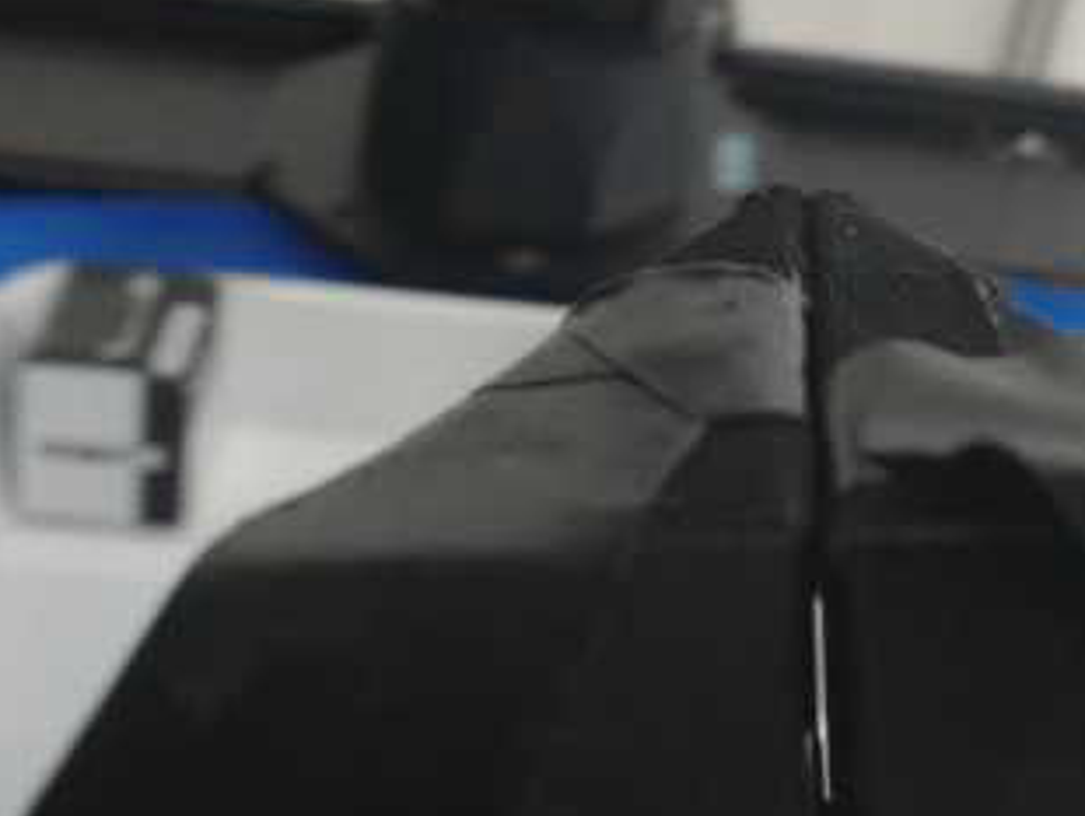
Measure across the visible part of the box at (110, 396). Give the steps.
Actual span: about 5.0 cm
Endpoints: (14, 386), (195, 406)
Span in the image = sqrt((195 - 14)^2 + (406 - 386)^2) = 182 px
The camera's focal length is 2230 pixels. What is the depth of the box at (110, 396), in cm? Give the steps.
Depth = focal length * actual span / span in the image = 2230 * 5.0 / 182 = 61.3 cm
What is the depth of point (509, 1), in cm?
80.2
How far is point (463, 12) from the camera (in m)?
0.789
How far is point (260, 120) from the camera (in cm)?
86.5
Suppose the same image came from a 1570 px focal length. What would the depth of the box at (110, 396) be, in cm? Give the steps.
Depth = focal length * actual span / span in the image = 1570 * 5.0 / 182 = 43.1 cm
